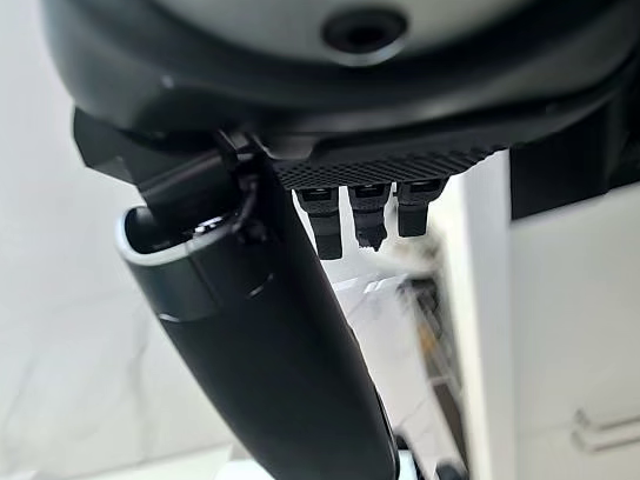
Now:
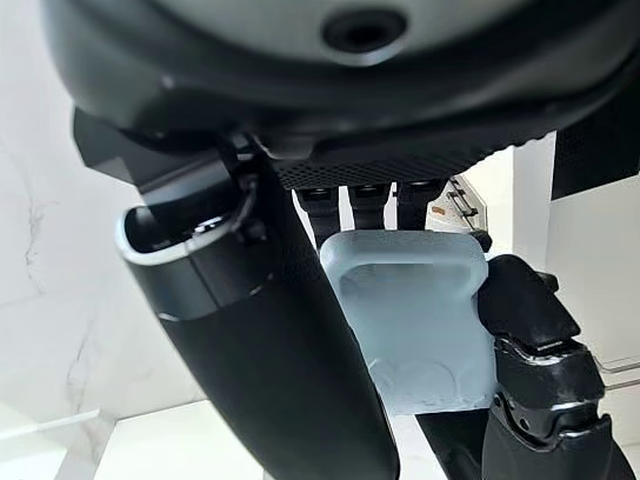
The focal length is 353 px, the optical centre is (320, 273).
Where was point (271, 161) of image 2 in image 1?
on the gripper
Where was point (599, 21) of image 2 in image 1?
on the gripper
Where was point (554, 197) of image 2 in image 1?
[512, 222]
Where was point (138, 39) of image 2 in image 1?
on the gripper
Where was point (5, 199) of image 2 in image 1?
out of view
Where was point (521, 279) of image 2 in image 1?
moved
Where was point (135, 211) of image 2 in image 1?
on the gripper
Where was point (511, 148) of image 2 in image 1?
hidden
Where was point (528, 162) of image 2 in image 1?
[475, 178]
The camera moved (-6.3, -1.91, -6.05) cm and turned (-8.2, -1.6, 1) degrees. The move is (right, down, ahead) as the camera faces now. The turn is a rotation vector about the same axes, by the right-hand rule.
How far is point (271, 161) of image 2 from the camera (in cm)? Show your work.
Match in image 1: it moves with the camera, so can't triangulate
Depth ≈ 6.8 cm
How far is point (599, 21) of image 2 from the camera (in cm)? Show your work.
Match in image 1: it moves with the camera, so can't triangulate
Depth ≈ 4.3 cm
